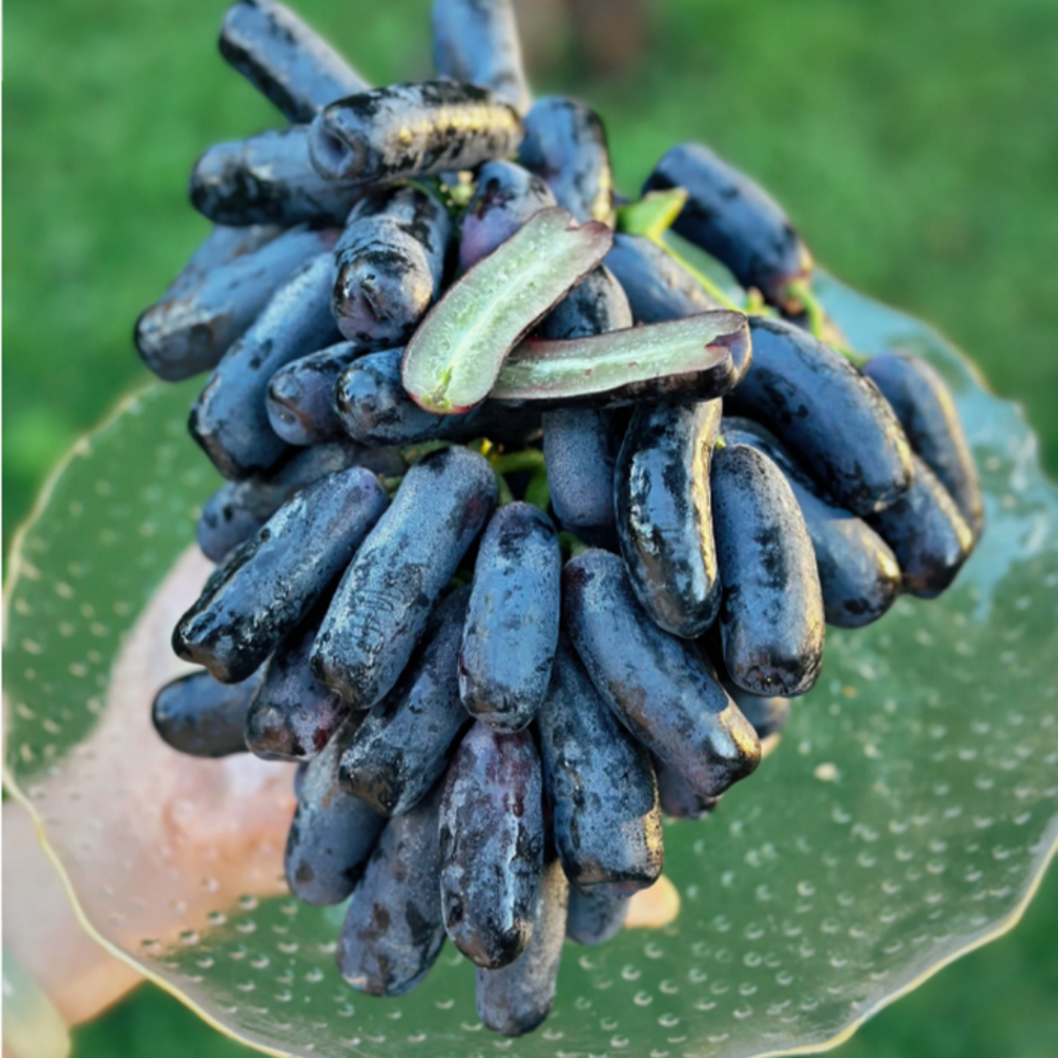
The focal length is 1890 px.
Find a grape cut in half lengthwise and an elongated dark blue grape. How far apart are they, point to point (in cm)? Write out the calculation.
Grape cut in half lengthwise: at (498, 309), depth ≈ 27.6 cm
Elongated dark blue grape: at (401, 575), depth ≈ 27.1 cm
Offset across the image ≈ 4.1 cm
Depth offset = 27.6 − 27.1 = 0.5 cm
Total distance = √(offset across the image² + depth offset²) = √(4.1² + 0.5²) = 4.1 cm
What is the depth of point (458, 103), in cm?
29.8
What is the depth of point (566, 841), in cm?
27.6
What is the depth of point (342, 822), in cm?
29.7
